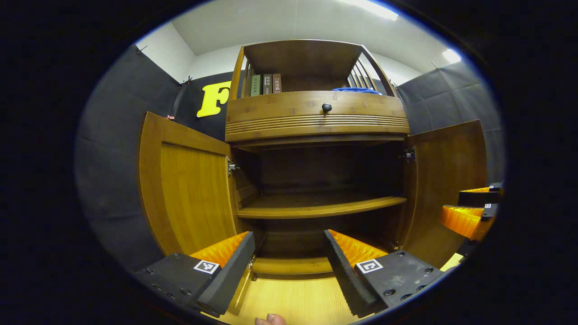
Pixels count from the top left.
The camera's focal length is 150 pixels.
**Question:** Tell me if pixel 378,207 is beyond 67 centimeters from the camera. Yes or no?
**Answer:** No

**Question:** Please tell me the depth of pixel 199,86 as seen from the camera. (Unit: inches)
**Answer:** Pixel 199,86 sits about 31.4 inches away.

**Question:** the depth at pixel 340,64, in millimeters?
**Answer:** Pixel 340,64 sits about 588 millimeters away.

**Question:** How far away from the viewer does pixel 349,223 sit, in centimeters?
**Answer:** It's 69.6 centimeters away.

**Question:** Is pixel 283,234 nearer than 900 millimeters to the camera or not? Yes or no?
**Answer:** Yes

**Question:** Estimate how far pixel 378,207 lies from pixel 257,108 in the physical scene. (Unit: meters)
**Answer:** ~0.475 meters

